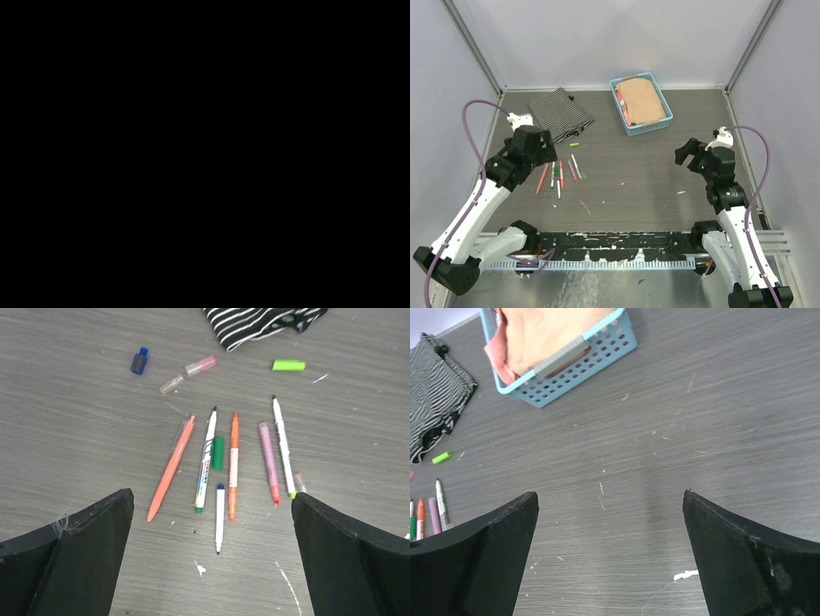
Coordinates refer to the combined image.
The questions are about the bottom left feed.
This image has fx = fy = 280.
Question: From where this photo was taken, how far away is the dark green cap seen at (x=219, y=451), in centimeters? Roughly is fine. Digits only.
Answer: 35

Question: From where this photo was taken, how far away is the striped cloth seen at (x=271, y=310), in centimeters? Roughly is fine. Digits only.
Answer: 33

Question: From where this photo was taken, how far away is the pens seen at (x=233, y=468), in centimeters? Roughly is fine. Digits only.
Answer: 35

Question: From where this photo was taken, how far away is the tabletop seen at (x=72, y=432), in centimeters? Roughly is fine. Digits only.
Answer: 36

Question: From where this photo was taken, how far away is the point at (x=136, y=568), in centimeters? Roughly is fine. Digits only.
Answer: 35

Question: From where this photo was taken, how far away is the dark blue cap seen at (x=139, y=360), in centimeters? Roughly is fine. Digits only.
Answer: 35

